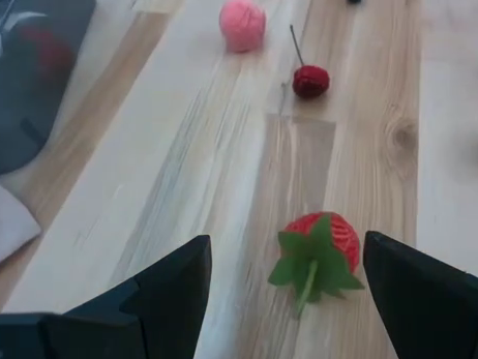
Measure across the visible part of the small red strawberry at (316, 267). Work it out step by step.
True span ≈ 3.5 cm
Edges: (296, 220), (328, 294)
Span in pixels = sqrt((328 - 296)^2 + (294 - 220)^2) = 81 px
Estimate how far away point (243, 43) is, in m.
0.216
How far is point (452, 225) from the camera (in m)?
0.154
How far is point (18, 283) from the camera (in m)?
0.155
